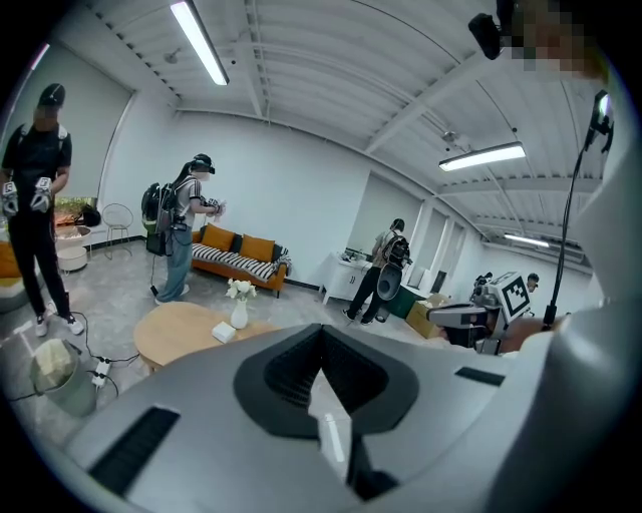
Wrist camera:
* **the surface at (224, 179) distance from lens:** 2.20 m
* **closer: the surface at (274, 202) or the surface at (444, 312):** the surface at (444, 312)
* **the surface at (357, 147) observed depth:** 2.30 m
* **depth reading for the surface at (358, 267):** 2.38 m
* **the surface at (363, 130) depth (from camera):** 2.01 m
